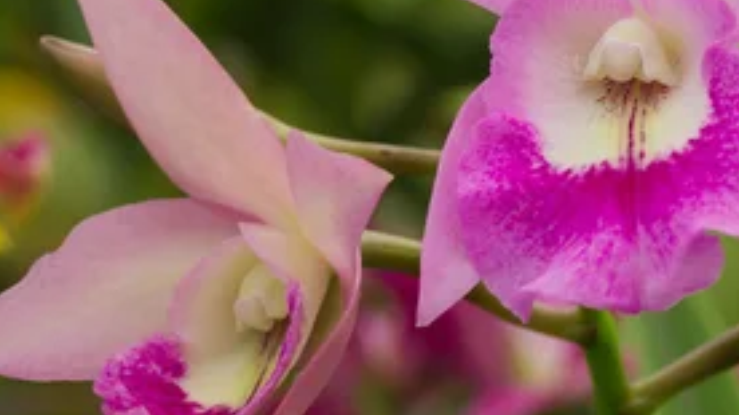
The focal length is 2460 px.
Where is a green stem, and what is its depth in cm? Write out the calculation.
Position in the image: (480, 295)
Edge pixels: (362, 242), (590, 338)
Apparent size = √((590 - 362)² + (338 - 242)²) = 247 px
True size ≈ 3.6 cm
Depth = focal length × true size / apparent size = 2460 × 3.6 / 247 = 35.9 cm
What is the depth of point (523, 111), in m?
0.349
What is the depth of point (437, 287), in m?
0.340
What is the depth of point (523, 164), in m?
0.339
